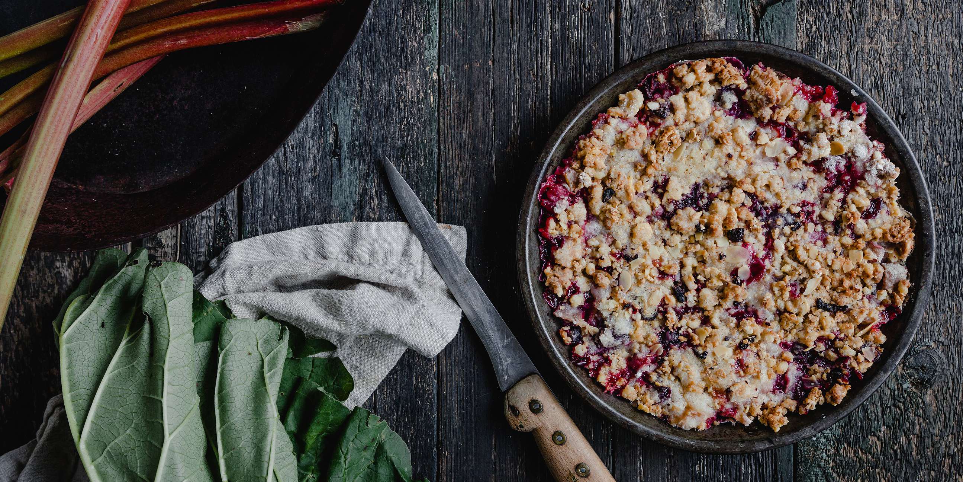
Question: the dark cast iron pan at (728,431), width
Answer: 26.3 cm

Question: the baked golden crust broader than 9.6 cm
Reply YES or NO.
Answer: YES

